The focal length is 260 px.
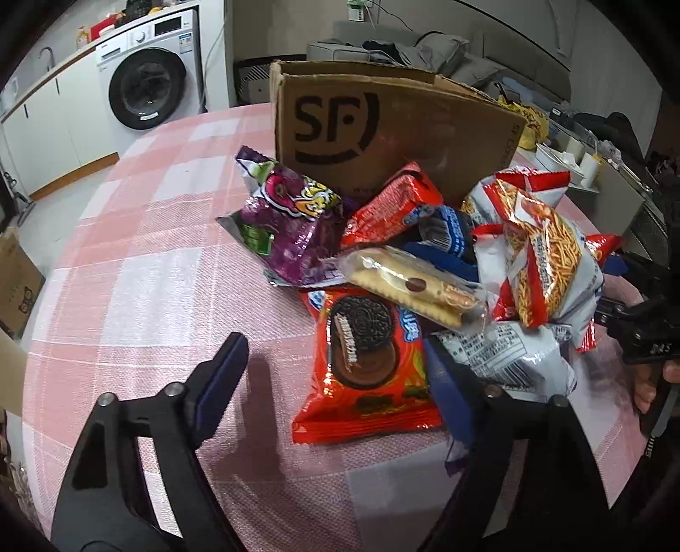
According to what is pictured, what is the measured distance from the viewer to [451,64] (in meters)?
1.479

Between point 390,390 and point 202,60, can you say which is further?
point 202,60

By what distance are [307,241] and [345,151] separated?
86 millimetres

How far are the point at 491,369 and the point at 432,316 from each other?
45mm

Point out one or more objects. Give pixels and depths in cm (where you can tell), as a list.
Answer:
- red Oreo packet [366,352]: 13.0 cm
- noodle-snack bag [543,258]: 11.1 cm
- open SF cardboard box [383,130]: 18.6 cm
- washing machine [148,72]
- pink checked tablecloth [140,297]: 17.4 cm
- biscuit pack [412,288]: 13.5 cm

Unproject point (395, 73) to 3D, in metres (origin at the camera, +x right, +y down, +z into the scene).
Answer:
(0.086, -0.268, 0.288)

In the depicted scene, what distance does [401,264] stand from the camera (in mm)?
144

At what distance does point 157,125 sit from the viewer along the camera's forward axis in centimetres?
125.0

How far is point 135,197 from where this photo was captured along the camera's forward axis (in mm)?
264

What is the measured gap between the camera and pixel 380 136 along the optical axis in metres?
0.191

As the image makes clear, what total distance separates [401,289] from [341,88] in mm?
142

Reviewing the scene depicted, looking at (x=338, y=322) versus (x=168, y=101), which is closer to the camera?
(x=338, y=322)

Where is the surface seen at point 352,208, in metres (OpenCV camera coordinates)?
(0.015, -0.043, 0.199)

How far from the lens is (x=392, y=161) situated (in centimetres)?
21.1

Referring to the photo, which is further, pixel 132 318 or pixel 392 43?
pixel 392 43

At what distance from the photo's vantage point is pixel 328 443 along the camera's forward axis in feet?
0.407

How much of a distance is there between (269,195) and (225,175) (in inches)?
6.72

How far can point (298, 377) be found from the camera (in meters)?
0.150
